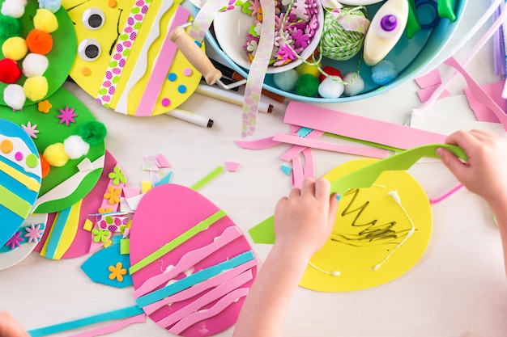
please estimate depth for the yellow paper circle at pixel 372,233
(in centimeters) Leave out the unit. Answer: 79.7
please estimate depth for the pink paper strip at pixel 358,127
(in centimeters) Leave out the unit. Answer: 81.2
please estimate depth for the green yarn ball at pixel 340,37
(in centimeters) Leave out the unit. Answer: 76.5
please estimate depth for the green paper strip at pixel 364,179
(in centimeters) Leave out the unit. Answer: 73.1
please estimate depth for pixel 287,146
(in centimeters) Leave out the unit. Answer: 81.6
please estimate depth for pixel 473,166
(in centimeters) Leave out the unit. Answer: 72.6
